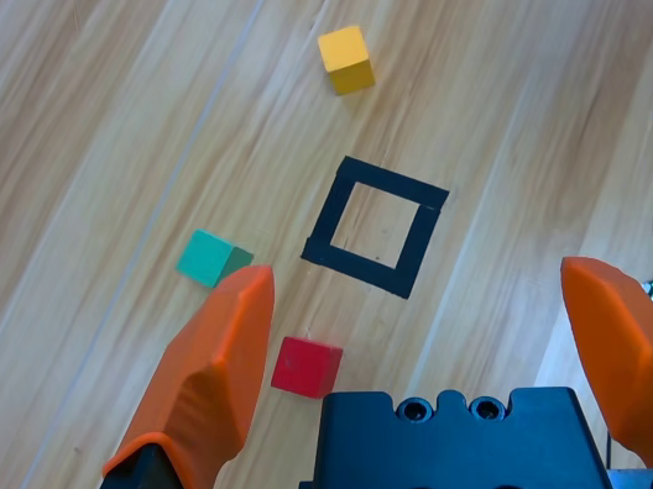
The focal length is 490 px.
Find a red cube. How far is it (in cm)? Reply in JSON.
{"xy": [306, 371], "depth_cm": 37.0}
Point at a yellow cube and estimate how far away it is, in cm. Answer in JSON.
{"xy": [344, 51], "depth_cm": 42.5}
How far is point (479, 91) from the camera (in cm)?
44.3
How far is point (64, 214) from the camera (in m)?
0.480
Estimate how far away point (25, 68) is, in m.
0.526
